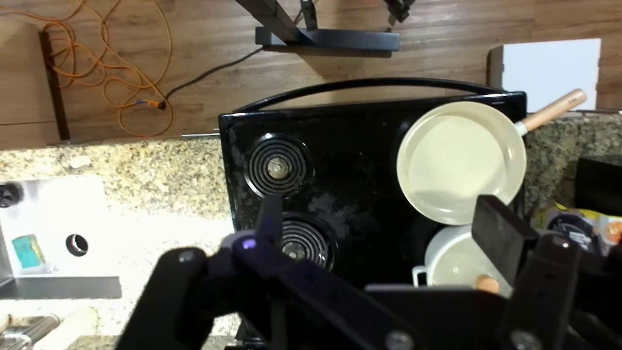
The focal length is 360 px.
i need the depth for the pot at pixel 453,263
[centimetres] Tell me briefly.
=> In this image, the depth of the pot at pixel 453,263 is roughly 81.9 centimetres.
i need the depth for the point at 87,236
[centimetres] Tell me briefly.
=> In this image, the depth of the point at 87,236 is roughly 105.9 centimetres.
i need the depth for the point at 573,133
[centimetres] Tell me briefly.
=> In this image, the depth of the point at 573,133 is roughly 90.6 centimetres.
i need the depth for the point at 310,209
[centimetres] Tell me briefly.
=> In this image, the depth of the point at 310,209 is roughly 94.4 centimetres.
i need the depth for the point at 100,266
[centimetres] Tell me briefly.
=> In this image, the depth of the point at 100,266 is roughly 107.3 centimetres.
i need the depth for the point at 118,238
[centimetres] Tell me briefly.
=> In this image, the depth of the point at 118,238 is roughly 104.7 centimetres.
